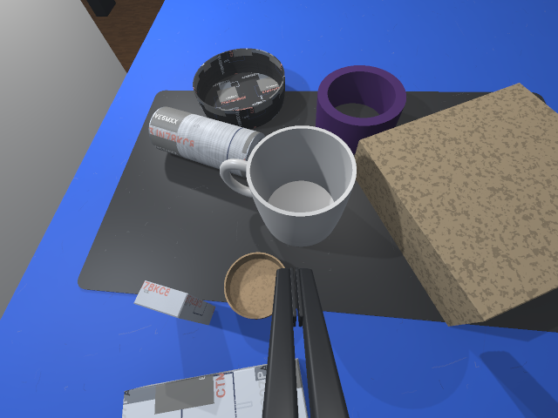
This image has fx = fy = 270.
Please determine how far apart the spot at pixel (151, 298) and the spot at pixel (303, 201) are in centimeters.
17.5 cm
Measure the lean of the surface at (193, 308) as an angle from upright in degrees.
0 degrees
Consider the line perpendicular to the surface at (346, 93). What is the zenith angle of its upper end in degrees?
90 degrees
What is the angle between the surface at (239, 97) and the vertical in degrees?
90 degrees
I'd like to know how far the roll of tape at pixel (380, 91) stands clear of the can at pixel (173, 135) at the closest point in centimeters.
6.9 cm
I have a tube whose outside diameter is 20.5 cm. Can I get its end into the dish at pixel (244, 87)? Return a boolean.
false
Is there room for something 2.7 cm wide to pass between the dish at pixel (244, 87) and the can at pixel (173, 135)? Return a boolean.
false
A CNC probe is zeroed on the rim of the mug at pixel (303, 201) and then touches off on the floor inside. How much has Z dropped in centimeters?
8.0 cm
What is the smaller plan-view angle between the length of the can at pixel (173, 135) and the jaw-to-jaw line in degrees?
23 degrees
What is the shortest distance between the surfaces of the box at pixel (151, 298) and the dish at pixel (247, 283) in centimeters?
1.4 cm
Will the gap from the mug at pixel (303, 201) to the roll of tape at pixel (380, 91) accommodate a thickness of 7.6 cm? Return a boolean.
false
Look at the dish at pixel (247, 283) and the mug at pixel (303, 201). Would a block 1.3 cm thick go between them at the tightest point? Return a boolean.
true
